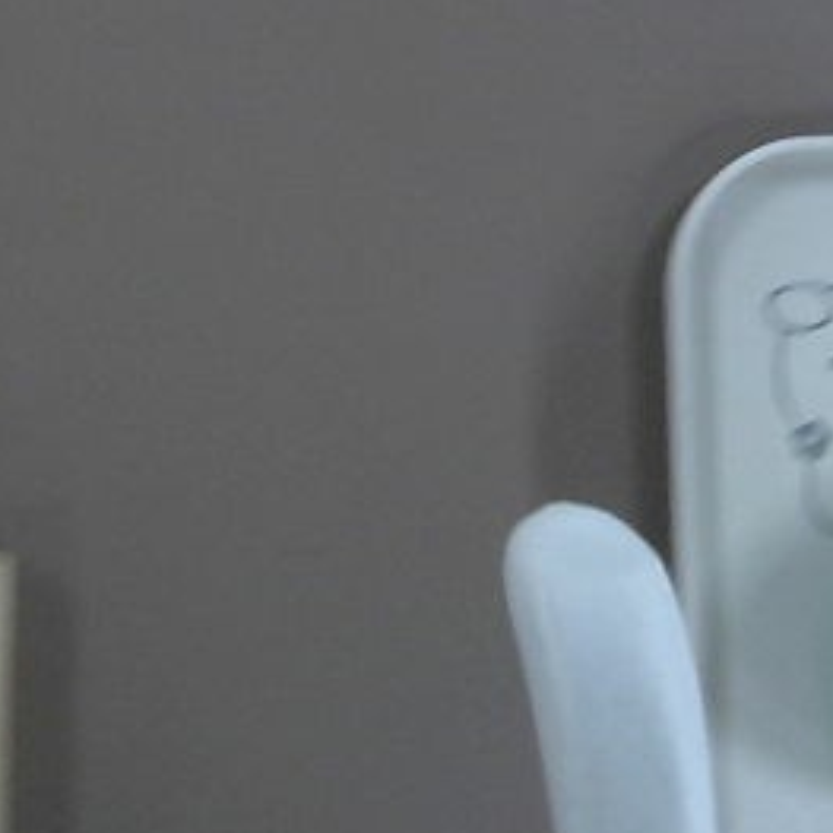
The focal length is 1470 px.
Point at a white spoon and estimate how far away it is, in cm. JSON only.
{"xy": [609, 663], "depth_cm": 15.2}
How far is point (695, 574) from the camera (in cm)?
37.0
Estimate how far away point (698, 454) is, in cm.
37.2
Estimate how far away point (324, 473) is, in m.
0.348
